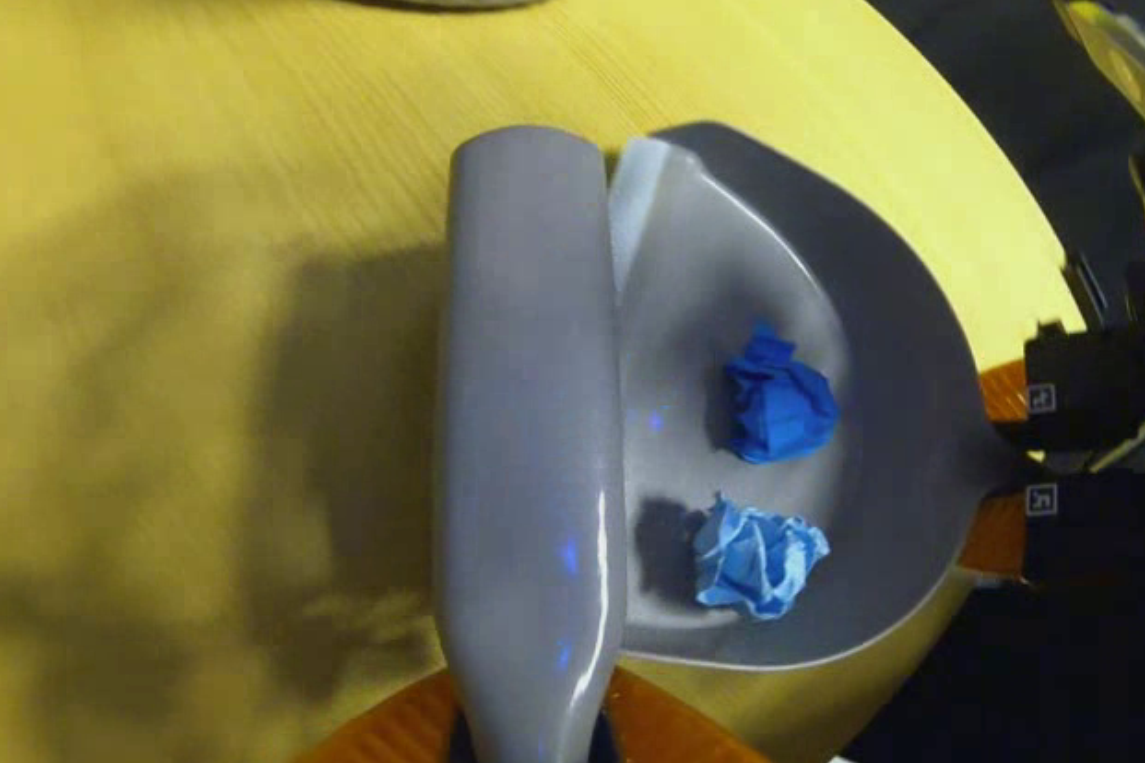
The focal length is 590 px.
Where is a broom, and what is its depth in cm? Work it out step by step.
Pixel: (530, 432)
Opposite edges: (437, 592), (620, 592)
Size in pixels = 620 - 437 = 183 px
Actual size: about 3.1 cm
Distance from the camera = focal length * actual size / size in pixels = 590 * 3.1 / 183 = 10.0 cm
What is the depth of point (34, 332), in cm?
15.4
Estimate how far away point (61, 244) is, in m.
0.160
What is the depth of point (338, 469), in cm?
18.4
